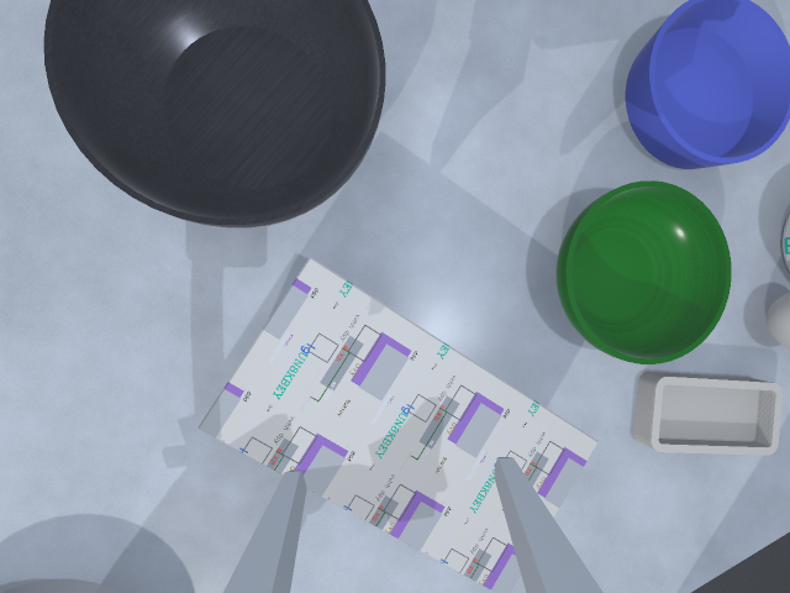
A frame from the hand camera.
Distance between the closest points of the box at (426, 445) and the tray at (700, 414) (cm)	6.1 cm
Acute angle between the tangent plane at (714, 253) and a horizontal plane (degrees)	84 deg
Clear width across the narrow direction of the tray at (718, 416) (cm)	3.6 cm
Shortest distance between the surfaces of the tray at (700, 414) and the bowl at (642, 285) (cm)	1.9 cm
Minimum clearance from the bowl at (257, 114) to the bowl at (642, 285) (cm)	11.4 cm
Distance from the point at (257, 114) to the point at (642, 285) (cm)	24.9 cm
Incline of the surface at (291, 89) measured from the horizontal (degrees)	0 deg
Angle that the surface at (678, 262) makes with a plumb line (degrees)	50 deg
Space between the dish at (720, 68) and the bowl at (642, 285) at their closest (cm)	2.7 cm
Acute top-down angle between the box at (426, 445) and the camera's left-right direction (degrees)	33 deg
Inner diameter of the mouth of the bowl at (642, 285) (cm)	9.4 cm
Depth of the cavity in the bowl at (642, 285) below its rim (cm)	2.7 cm
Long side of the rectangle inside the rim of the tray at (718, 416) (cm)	8.1 cm
